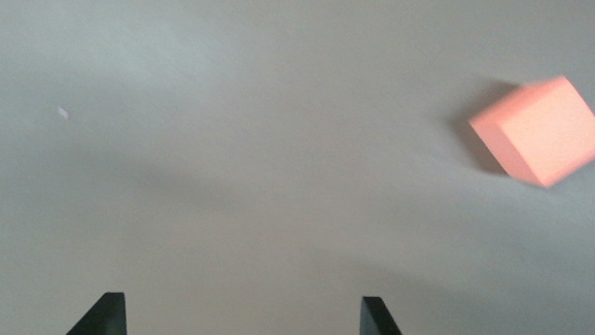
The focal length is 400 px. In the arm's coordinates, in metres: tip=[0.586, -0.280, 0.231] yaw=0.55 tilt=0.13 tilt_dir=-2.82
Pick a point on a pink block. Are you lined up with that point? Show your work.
Pink block: at (538, 130)
Where the gripper would land: (288, 213)
Offset right in the image ≈ 0.201 m
Offset up in the image ≈ 0.077 m
Image right, in the arm's axes = (cos(yaw), sin(yaw)) = (cos(0.55), sin(0.55)) = (0.853, 0.523)
Image up, in the arm's axes = (-sin(yaw), cos(yaw)) = (-0.523, 0.853)
Move = offset right × image right + offset up × image up = 0.201 × (0.853, 0.523) + 0.077 × (-0.523, 0.853) = (0.131, 0.171) m
New position = tip + move = (0.586, -0.280) + (0.131, 0.171) = (0.717, -0.109) m
Distance to move = √(0.131² + 0.171²) = 0.215 m
Lined up (within 0.02 m)? 0.215 ≥ 0.02, so no
